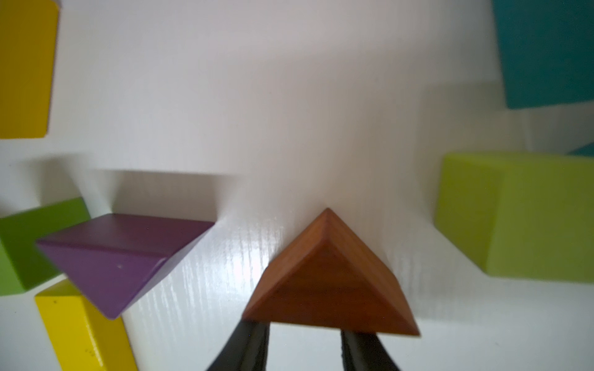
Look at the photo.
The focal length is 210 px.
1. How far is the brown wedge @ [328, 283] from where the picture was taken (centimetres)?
6.6 centimetres
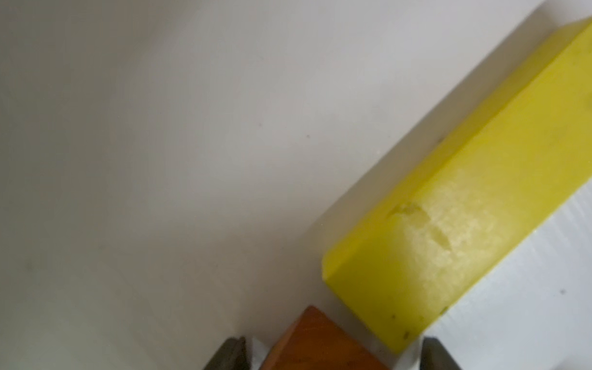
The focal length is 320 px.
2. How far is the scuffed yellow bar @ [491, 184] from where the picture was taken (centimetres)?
7.3 centimetres
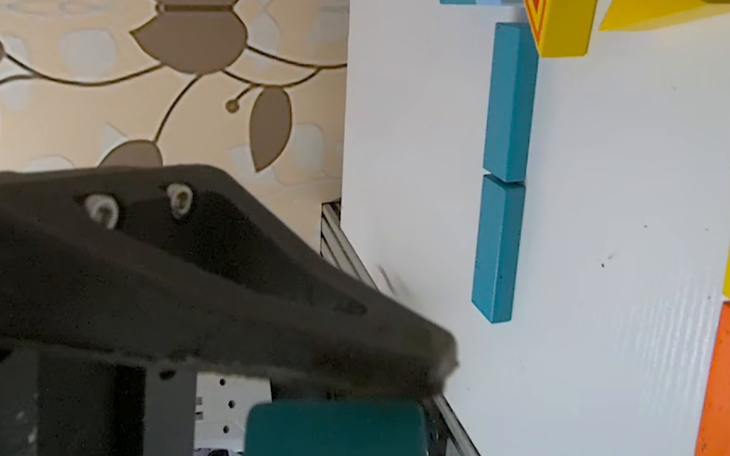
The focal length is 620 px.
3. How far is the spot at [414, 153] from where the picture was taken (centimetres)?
52.7 centimetres
